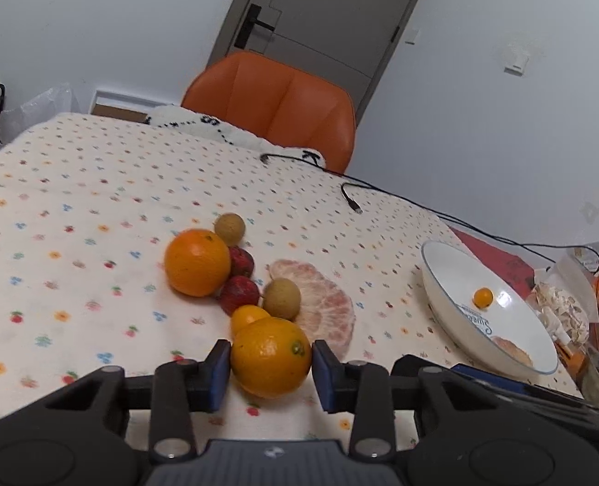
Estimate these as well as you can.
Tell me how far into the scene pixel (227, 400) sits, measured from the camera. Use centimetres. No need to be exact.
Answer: 15
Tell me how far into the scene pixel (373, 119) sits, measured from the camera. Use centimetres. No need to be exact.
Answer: 172
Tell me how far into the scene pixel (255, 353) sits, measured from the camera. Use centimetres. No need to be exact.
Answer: 14
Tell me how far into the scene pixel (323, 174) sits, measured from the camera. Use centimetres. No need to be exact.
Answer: 58
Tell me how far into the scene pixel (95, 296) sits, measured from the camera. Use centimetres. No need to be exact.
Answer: 16
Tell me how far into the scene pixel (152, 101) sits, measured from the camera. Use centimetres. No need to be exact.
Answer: 143
